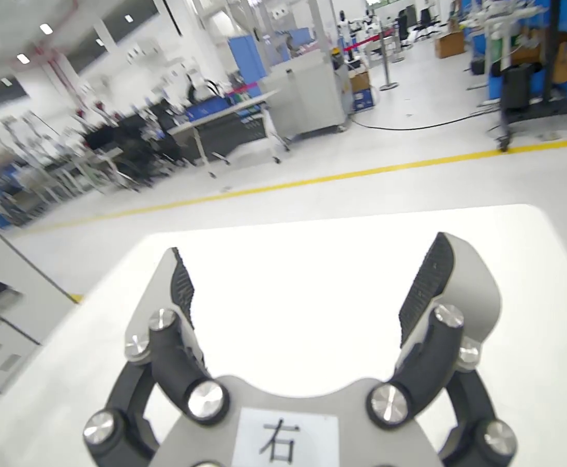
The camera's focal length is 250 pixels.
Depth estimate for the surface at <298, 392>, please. Maybe 0.30 meters.
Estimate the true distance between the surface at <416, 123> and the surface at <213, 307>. Around 2.86 meters, point to point.
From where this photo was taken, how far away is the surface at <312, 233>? It's roughly 0.52 meters from the lens.
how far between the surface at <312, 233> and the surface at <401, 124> 2.71 meters or so.
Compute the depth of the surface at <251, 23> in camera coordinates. I'd estimate 2.75 meters.
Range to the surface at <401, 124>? Depth: 2.62 meters.
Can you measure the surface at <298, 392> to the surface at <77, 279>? Straight line: 3.16 meters.
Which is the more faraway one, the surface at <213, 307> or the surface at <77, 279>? My answer is the surface at <77, 279>.
